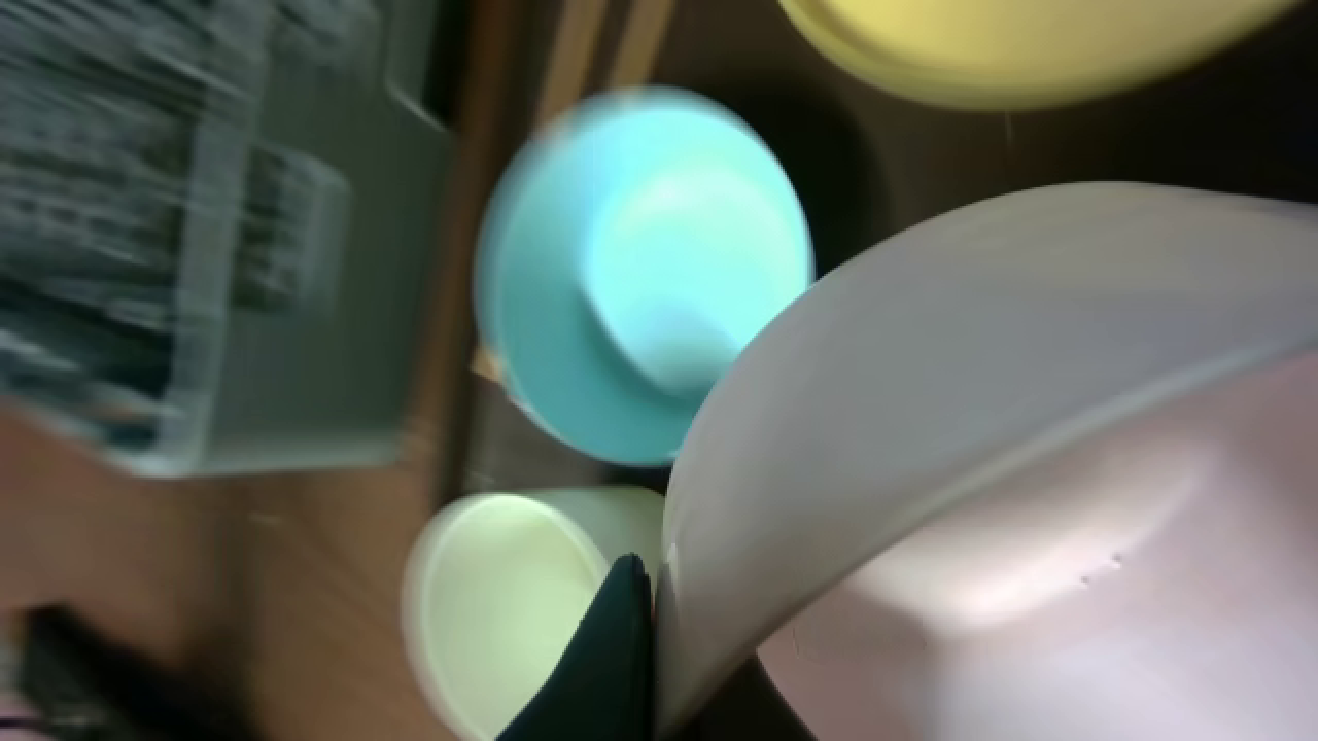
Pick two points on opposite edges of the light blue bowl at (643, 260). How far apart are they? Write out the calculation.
Actual span ≈ 11.7 cm
Edge pixels: (520, 402), (740, 122)
Span in the image = √((740 - 520)² + (402 - 122)²) = 356 px
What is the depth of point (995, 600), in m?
0.13
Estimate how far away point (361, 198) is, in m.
0.28
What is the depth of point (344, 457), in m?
0.32
